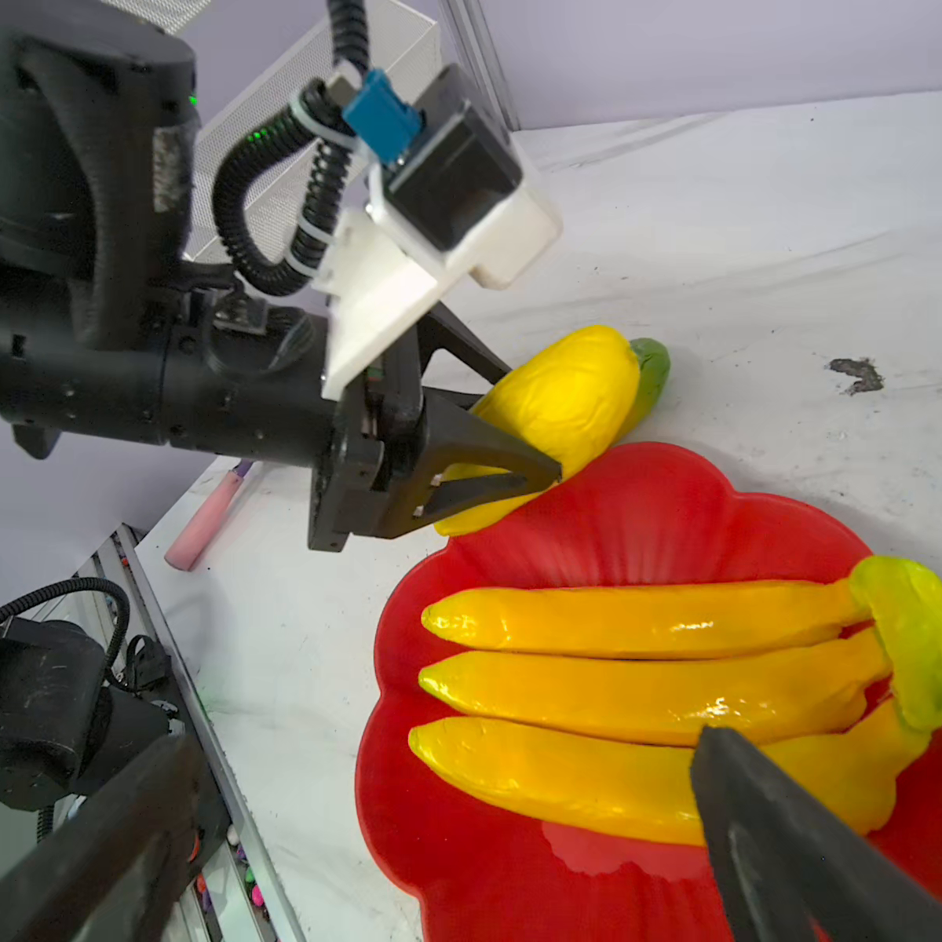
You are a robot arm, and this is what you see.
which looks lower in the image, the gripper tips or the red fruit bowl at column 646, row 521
the gripper tips
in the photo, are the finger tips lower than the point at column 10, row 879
no
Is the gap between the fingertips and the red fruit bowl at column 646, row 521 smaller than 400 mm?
yes
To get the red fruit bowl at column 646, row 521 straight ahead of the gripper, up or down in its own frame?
down
